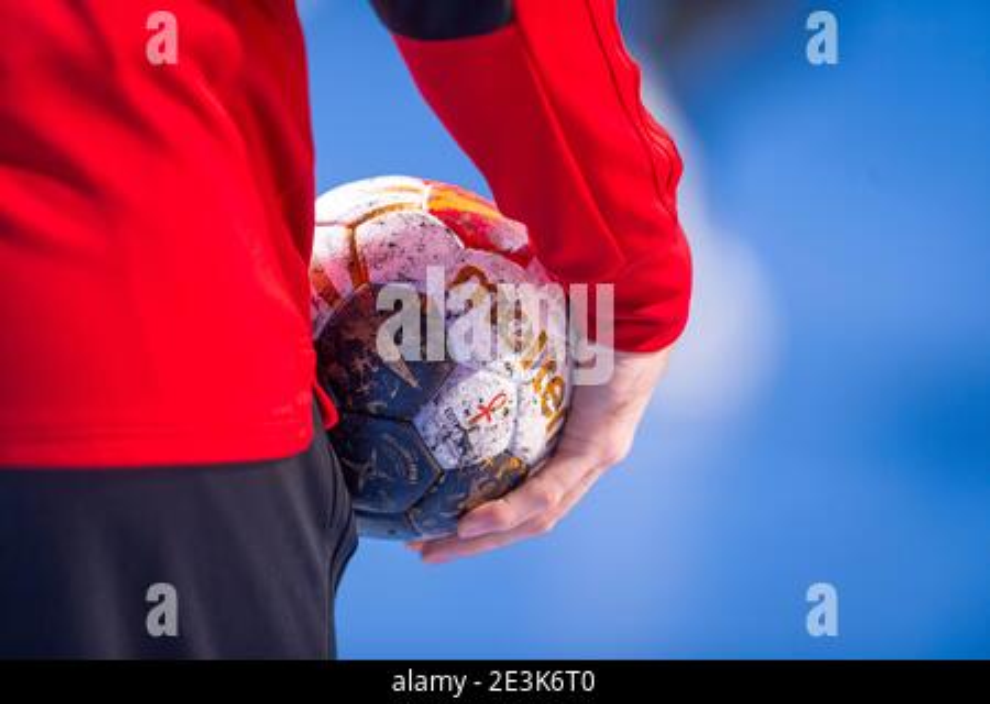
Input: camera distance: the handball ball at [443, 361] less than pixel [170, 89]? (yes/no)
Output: No.
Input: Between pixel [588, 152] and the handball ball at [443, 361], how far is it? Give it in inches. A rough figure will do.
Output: I get 7 in.
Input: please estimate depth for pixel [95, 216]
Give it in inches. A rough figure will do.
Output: Estimated at 28 in.
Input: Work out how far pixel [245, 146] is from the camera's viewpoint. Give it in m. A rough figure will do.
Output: That's 0.75 m.
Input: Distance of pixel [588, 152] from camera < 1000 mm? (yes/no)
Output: Yes.
